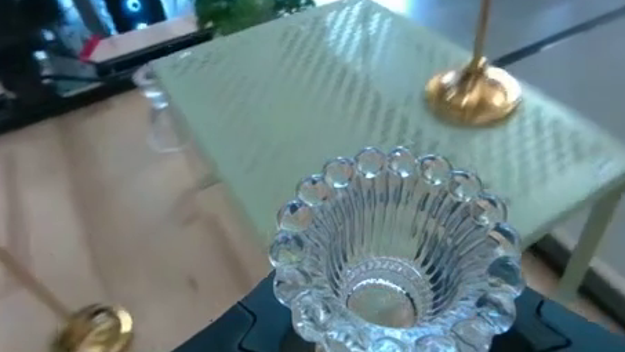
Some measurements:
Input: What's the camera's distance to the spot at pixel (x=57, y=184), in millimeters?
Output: 536
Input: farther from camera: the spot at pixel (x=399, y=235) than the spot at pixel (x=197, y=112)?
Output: no
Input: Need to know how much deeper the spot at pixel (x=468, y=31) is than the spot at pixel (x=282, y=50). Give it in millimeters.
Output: 1939
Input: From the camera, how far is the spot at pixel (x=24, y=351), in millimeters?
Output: 387
